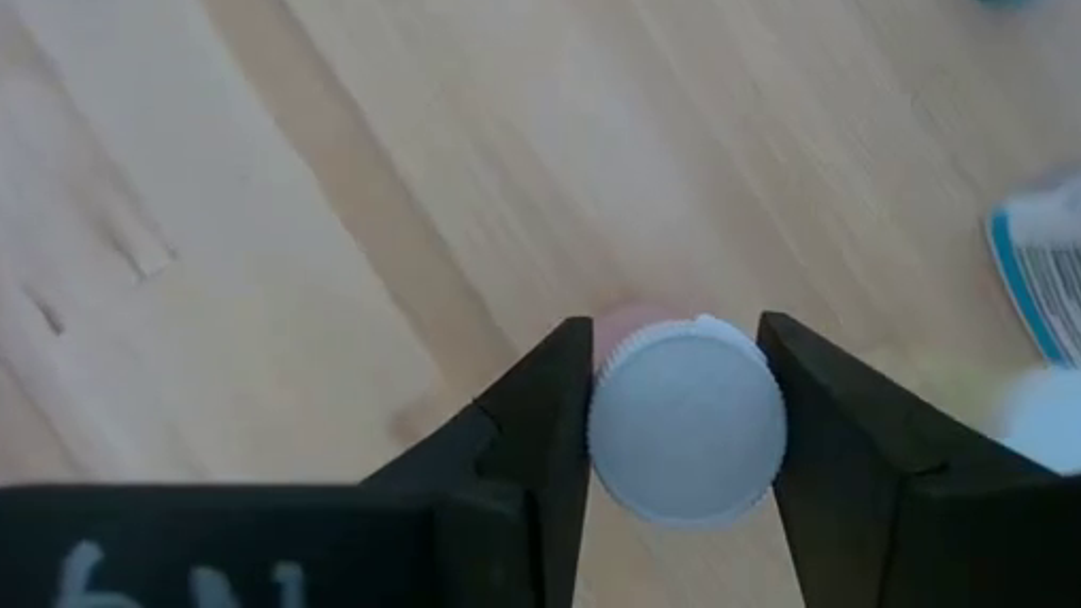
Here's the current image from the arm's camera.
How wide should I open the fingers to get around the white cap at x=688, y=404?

roughly 2.5 cm

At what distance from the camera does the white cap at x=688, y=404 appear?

Around 8.7 cm.

